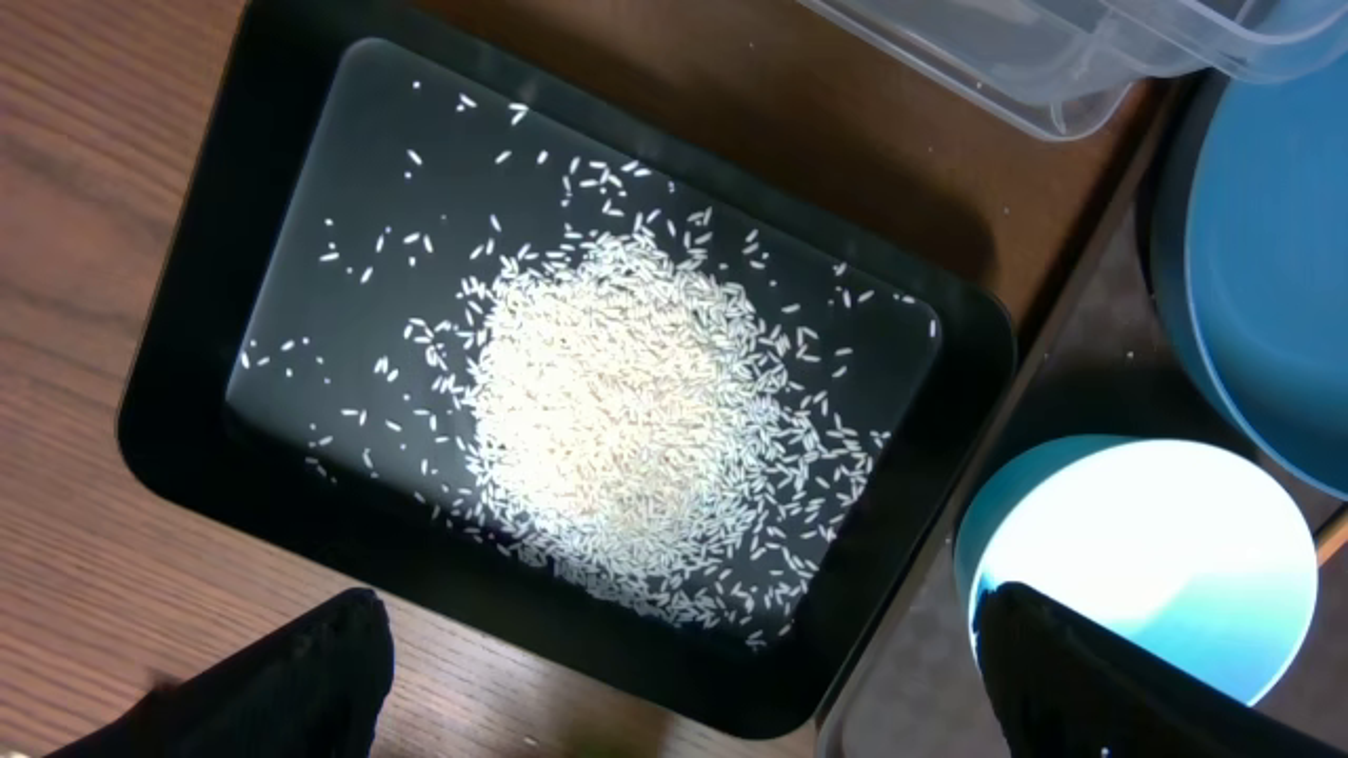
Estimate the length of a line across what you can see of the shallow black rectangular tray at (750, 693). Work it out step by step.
Real size ≈ 27.6 cm
Edges: (185, 210), (930, 524)
Size in pixels = √((930 − 185)² + (524 − 210)²) = 808 px
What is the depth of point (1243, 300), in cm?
26.0
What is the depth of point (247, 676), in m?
0.067
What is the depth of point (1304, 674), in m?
0.292
